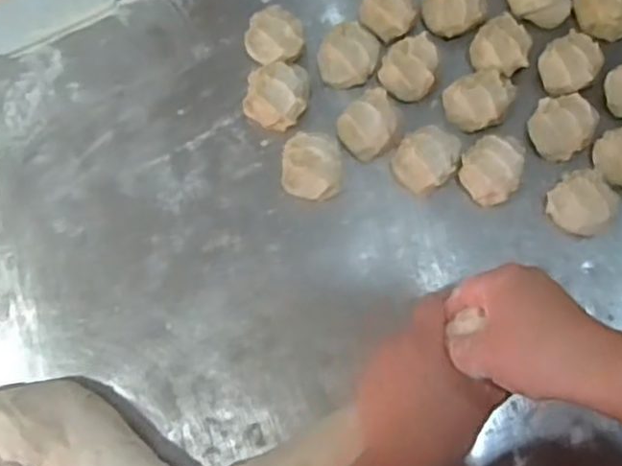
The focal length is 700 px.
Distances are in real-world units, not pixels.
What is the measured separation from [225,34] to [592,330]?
425 millimetres

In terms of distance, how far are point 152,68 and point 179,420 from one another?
30.2cm

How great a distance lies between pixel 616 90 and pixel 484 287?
0.26 m

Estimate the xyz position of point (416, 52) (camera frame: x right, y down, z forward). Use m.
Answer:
(0.094, -0.161, 0.602)

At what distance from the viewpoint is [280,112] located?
0.60 meters

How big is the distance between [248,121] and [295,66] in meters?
0.06

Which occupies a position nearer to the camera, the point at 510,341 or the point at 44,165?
the point at 510,341

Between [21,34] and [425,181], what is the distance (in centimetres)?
40.1

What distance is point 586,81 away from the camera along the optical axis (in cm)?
58.1

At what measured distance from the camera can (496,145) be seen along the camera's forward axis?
578mm

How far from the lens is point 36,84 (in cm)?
66.0

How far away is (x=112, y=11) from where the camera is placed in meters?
0.67

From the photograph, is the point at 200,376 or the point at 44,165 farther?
the point at 44,165

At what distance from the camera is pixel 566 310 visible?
0.41 meters

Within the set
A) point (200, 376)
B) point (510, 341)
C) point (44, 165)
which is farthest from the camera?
point (44, 165)

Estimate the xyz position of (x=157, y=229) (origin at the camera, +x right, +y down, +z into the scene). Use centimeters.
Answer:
(-12.4, -0.7, 61.5)

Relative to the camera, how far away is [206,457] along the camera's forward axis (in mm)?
569

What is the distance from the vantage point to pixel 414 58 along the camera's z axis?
601 millimetres

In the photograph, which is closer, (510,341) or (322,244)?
(510,341)

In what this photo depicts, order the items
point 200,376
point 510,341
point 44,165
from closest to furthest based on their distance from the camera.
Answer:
1. point 510,341
2. point 200,376
3. point 44,165

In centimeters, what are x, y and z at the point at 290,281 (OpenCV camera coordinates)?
(-1.4, 3.6, 58.8)

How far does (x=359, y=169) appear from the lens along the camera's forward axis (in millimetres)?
605

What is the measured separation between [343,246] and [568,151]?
0.678 feet
